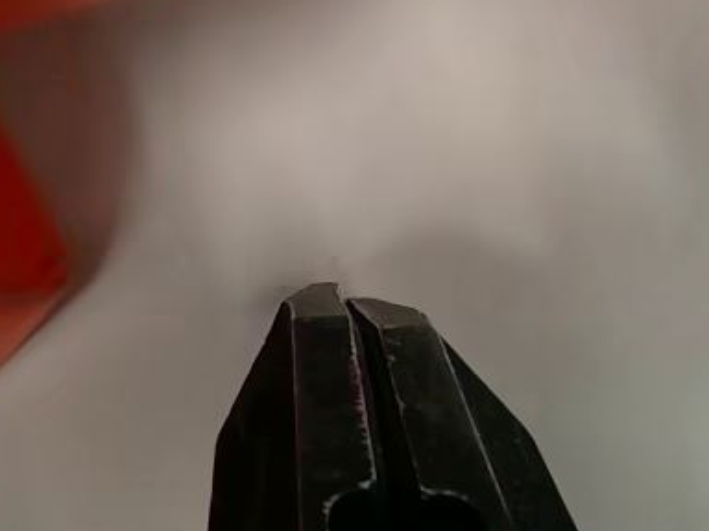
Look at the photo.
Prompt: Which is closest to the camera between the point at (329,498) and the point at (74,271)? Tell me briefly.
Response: Should be the point at (329,498).

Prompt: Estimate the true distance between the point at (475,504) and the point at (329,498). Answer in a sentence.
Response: I'd say 12 millimetres.

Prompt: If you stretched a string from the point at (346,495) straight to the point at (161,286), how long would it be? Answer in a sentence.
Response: That's roughly 64 millimetres.

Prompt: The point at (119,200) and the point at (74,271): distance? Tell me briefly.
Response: Straight line: 14 millimetres.

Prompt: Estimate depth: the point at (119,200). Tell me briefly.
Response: Roughly 118 millimetres.

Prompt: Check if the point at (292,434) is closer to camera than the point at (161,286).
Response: yes

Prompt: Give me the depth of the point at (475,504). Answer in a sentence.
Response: I'd say 62 millimetres.

